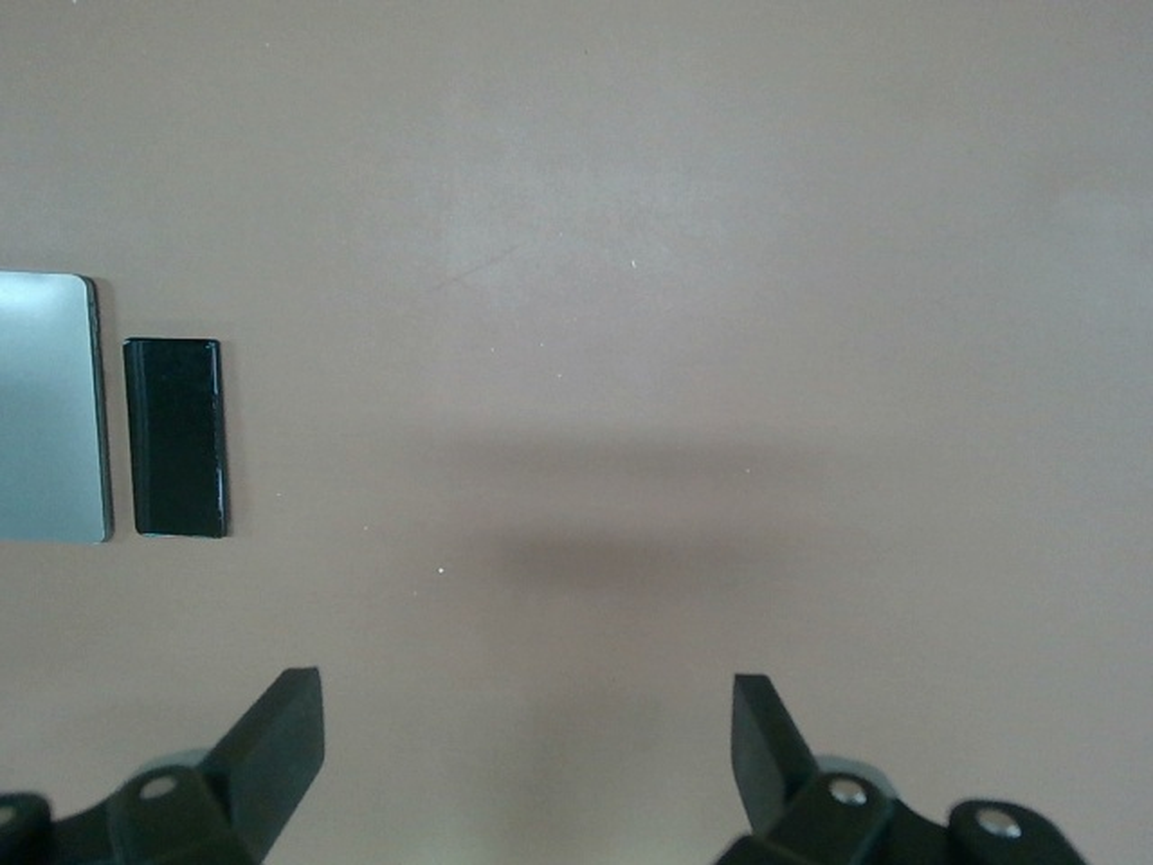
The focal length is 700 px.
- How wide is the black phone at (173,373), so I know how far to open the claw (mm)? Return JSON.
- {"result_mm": 77}
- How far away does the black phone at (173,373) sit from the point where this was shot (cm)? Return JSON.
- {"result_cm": 53.7}
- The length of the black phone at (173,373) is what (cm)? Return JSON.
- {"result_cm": 15.5}
